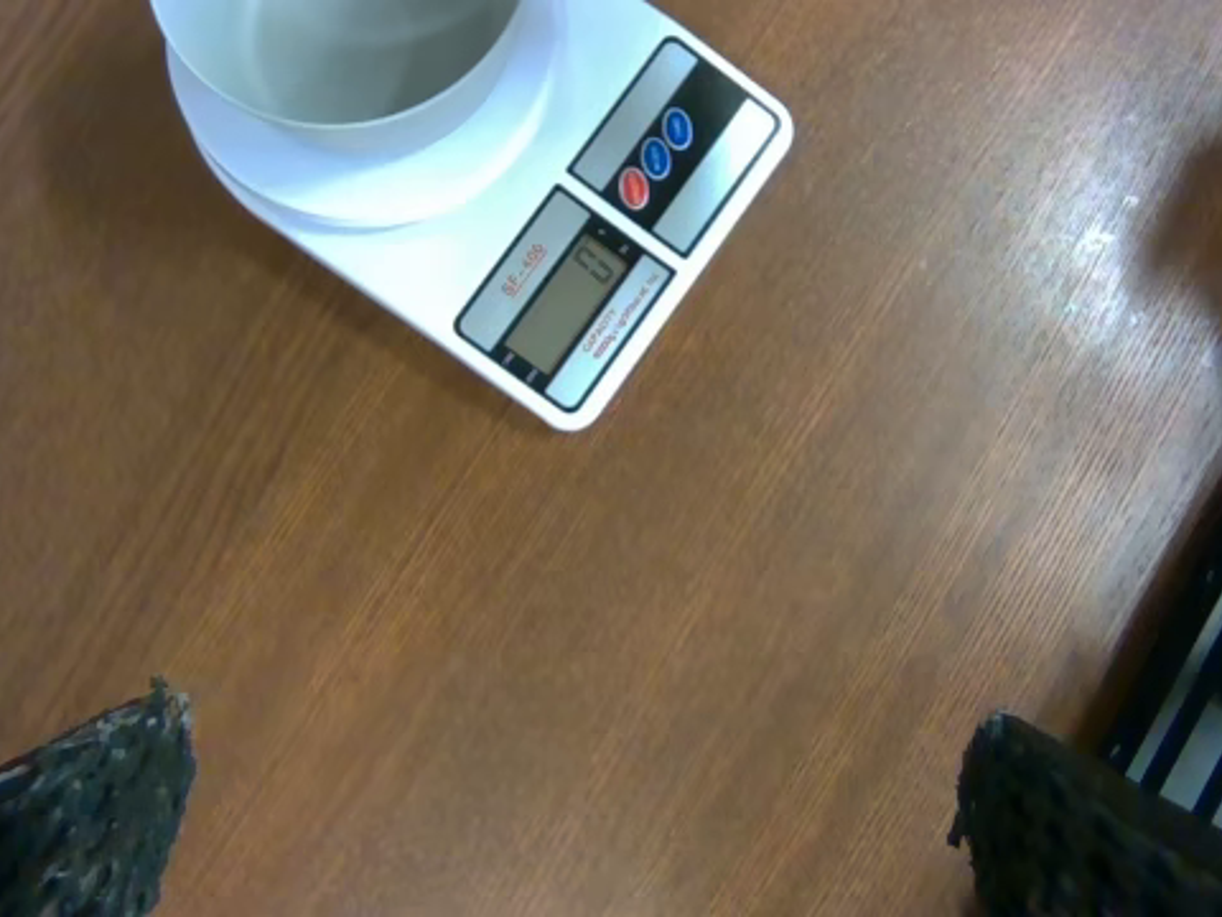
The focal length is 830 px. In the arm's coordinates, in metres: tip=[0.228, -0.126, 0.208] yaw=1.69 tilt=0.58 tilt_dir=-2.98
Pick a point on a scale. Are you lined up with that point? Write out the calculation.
Scale: pixel (528, 233)
Spot straight below the gripper: (602, 619)
Offset right in the picture ≈ -0.028 m
Offset up in the picture ≈ 0.142 m
Picture right, in the arm's axes = (cos(yaw), sin(yaw)) = (cos(1.69), sin(1.69)) = (-0.119, 0.993)
Picture up, in the arm's axes = (-sin(yaw), cos(yaw)) = (-0.993, -0.119)
Move = offset right * picture right + offset up * picture up = -0.028 * (-0.119, 0.993) + 0.142 * (-0.993, -0.119) = (-0.138, -0.045) m
Goal = tip + move = (0.228, -0.126) + (-0.138, -0.045) = (0.090, -0.171) m
Length of the move = sqrt((-0.138)^2 + (-0.045)^2) = 0.145 m
Lined up (within 0.02 m)? 0.145 >= 0.02, so no
